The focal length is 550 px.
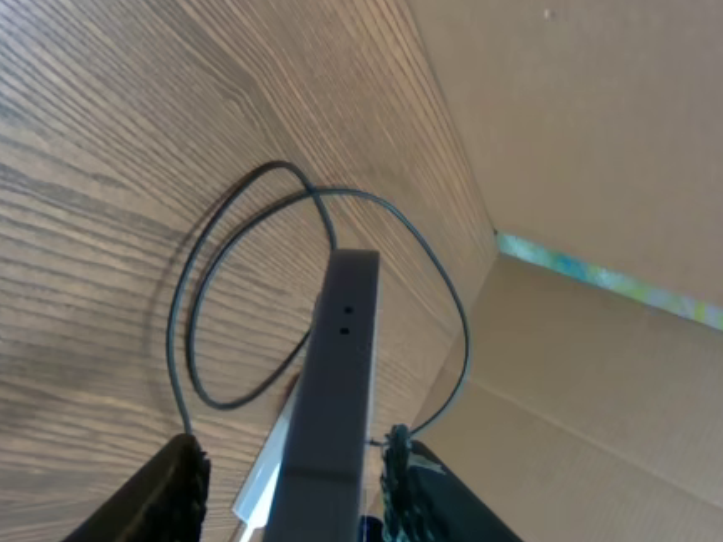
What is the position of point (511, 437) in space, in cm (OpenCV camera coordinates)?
(21.6, 24.3, 81.8)

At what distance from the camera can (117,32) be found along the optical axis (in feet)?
0.83

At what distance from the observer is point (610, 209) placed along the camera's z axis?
0.63 meters

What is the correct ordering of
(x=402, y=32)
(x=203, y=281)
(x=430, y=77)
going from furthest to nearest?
(x=430, y=77)
(x=402, y=32)
(x=203, y=281)

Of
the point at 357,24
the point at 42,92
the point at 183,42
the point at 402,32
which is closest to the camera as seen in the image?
the point at 42,92

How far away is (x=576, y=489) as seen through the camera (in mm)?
766

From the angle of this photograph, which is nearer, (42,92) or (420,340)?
(42,92)

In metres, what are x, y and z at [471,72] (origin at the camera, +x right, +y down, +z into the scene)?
(0.098, -0.181, 0.507)

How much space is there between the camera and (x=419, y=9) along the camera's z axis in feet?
1.49

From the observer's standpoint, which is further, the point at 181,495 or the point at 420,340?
the point at 420,340

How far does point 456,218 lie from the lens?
70.8cm

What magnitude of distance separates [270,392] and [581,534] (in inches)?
20.10

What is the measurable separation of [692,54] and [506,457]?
0.59 metres

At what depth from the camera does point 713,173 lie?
488mm

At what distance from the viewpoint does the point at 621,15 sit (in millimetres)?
379

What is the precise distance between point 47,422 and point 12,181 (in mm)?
146

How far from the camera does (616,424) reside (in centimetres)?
77.9

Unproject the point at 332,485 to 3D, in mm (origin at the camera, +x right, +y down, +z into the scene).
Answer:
(-5, 34, 85)

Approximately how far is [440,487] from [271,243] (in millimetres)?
354

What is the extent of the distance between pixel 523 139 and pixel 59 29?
0.46 m

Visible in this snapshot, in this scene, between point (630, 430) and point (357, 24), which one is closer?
point (357, 24)

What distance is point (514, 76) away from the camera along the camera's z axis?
48.7 cm

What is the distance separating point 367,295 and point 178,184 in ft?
0.77
